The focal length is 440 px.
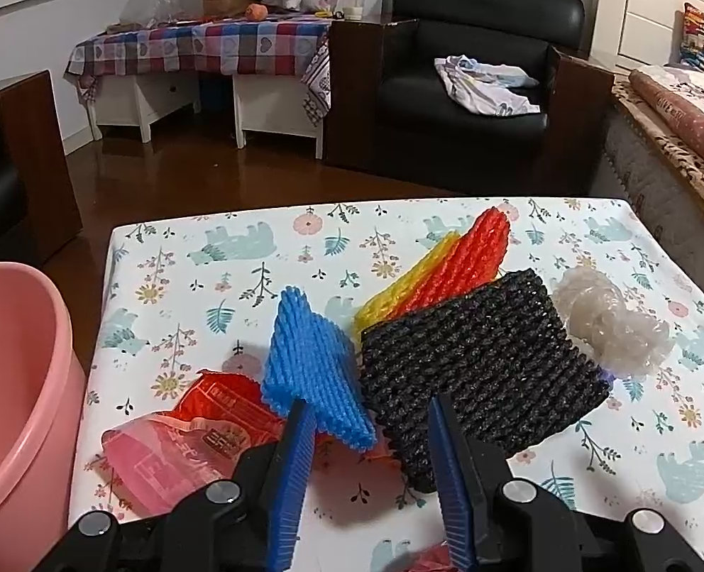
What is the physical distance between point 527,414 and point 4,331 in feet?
1.23

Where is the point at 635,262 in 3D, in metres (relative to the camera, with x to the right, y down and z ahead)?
(0.271, -0.024, 0.357)

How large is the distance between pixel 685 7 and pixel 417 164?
140.2 cm

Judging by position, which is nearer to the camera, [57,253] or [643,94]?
[643,94]

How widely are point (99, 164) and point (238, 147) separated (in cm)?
64.8

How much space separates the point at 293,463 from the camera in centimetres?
9.1

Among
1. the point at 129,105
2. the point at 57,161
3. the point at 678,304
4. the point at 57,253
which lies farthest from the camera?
the point at 129,105

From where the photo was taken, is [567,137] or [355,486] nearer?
[355,486]

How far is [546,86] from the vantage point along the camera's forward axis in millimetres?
1318

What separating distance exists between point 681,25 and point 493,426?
2052mm

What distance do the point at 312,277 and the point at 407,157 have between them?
4.001 ft

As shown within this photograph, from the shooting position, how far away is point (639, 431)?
217mm

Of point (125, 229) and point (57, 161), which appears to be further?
point (57, 161)

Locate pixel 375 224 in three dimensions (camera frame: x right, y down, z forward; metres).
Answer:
(0.019, -0.051, 0.364)

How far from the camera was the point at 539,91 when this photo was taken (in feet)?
4.31

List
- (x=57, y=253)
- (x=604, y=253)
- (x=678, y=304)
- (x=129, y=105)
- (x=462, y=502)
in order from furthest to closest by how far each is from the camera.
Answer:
(x=129, y=105) > (x=57, y=253) > (x=604, y=253) > (x=678, y=304) > (x=462, y=502)

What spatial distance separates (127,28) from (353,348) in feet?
6.98

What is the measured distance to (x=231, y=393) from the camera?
0.21 meters

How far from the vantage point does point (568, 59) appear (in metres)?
1.05

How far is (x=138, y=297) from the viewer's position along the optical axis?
0.933 feet

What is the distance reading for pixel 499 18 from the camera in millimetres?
1457

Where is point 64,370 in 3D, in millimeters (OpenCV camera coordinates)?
(-154, 44, 194)

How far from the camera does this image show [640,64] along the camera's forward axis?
4.541 ft
